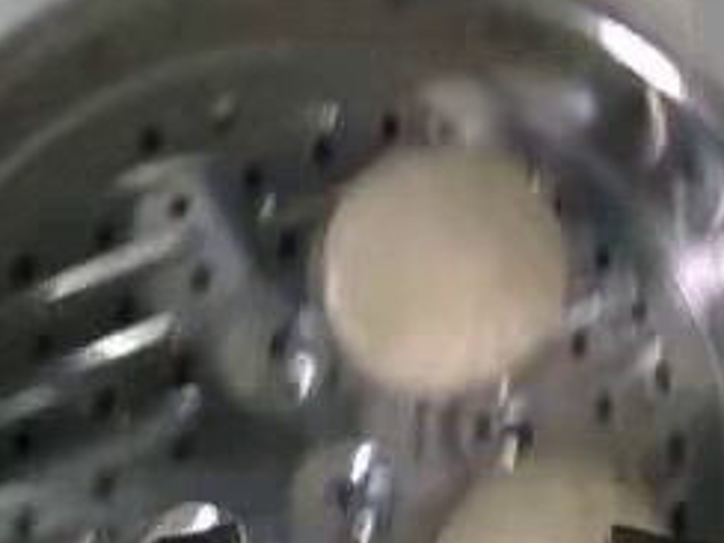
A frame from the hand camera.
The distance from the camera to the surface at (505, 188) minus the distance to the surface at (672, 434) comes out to -44 mm.
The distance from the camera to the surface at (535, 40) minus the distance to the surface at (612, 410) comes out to -42 mm.
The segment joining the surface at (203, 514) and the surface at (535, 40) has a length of 170 mm.
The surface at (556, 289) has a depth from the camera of 285 mm.
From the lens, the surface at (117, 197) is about 297 mm away.
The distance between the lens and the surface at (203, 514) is 289 mm.
